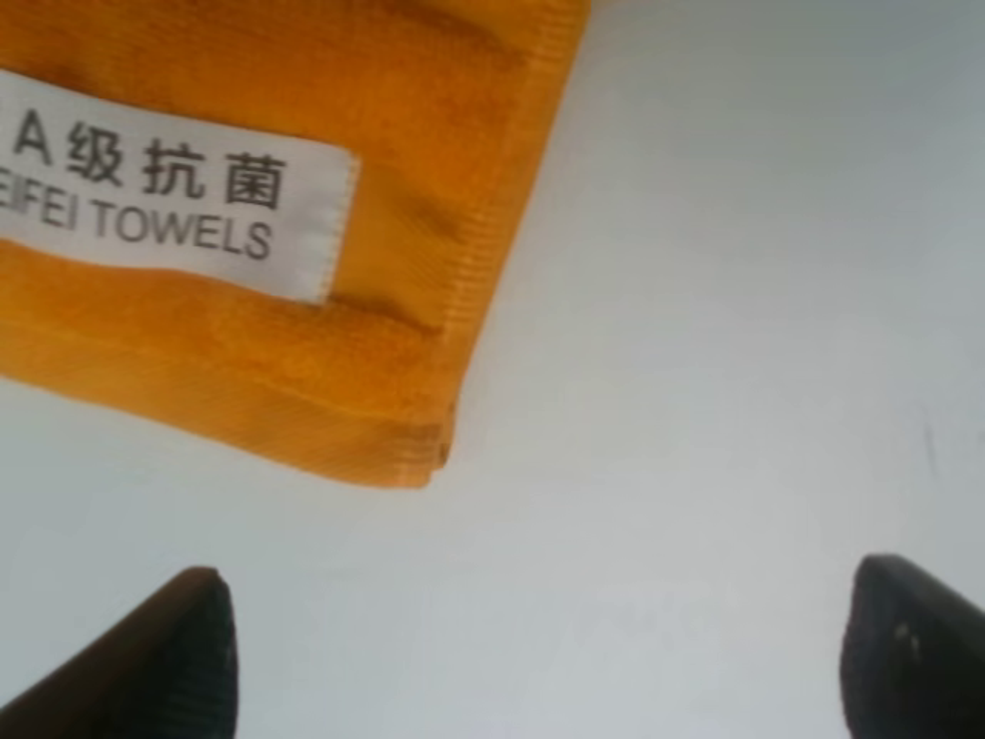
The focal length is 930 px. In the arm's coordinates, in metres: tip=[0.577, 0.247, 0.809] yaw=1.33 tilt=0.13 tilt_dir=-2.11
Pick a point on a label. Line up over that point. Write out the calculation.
Label: at (171, 191)
Going straight down, the gripper lands at: (555, 417)
Error right in the picture ≈ -0.064 m
Error up in the picture ≈ 0.045 m
Picture right, in the arm's axes = (cos(yaw), sin(yaw)) = (cos(1.33), sin(1.33)) = (0.238, 0.971)
Picture up, in the arm's axes = (-sin(yaw), cos(yaw)) = (-0.971, 0.238)
Move = error right · picture right + error up · picture up = -0.064 · (0.238, 0.971) + 0.045 · (-0.971, 0.238) = (-0.059, -0.051) m
Goal = tip + move = (0.577, 0.247) + (-0.059, -0.051) = (0.518, 0.196) m
Length of the move = √((-0.059)² + (-0.051)²) = 0.078 m
Lined up to begin with (within 0.02 m)? 0.078 ≥ 0.02, so no
